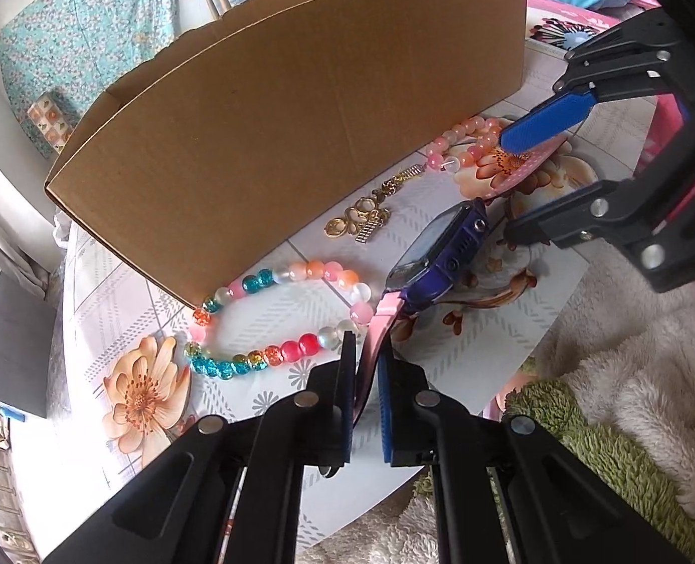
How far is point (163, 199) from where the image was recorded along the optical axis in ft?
0.398

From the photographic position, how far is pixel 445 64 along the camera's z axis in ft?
0.486

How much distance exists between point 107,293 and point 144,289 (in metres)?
0.060

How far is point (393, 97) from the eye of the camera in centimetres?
15.1

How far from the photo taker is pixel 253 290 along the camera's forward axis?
0.174 m

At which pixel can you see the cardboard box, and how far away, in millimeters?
(284, 132), 134 millimeters

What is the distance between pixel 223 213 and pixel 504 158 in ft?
0.567

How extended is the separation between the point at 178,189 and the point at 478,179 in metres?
0.167

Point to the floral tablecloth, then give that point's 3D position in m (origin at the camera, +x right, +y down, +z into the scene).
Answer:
(114, 307), at (-0.198, 0.025, 0.205)

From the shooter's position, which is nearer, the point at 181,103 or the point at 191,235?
the point at 181,103

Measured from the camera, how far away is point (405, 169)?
0.633ft

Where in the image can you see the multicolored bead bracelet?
(274, 317)

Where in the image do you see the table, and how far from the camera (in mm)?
[514, 327], 131 mm

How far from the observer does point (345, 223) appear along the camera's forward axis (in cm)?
18.4

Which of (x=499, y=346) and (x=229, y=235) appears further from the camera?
(x=229, y=235)

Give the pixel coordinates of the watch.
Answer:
(434, 252)

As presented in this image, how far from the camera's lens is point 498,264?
0.145 m

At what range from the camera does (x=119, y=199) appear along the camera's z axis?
106 mm

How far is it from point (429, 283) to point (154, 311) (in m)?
0.189

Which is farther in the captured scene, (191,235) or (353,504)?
(191,235)

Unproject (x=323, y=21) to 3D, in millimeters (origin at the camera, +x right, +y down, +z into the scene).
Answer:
(-13, -110, 96)

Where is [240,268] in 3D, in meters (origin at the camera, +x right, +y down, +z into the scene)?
(-0.067, -0.008, 0.184)
